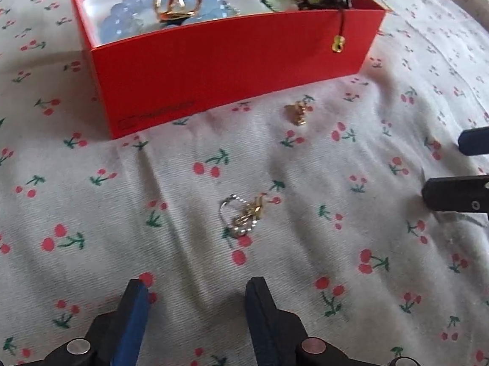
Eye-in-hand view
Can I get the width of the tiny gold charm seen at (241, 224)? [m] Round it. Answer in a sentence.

The tiny gold charm seen at (241, 224) is approximately 0.02 metres in width.

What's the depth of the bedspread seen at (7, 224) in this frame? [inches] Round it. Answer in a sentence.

The camera is separated from the bedspread seen at (7, 224) by 5 inches.

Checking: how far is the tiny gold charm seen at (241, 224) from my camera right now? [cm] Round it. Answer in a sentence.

The camera sees the tiny gold charm seen at (241, 224) at a depth of 14 centimetres.

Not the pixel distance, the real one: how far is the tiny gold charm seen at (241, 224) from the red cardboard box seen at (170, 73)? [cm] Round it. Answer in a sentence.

Taking depth into account, the tiny gold charm seen at (241, 224) and the red cardboard box seen at (170, 73) are 8 centimetres apart.

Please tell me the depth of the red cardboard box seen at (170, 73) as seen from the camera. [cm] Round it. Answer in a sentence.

The red cardboard box seen at (170, 73) appears at a camera distance of 13 centimetres.

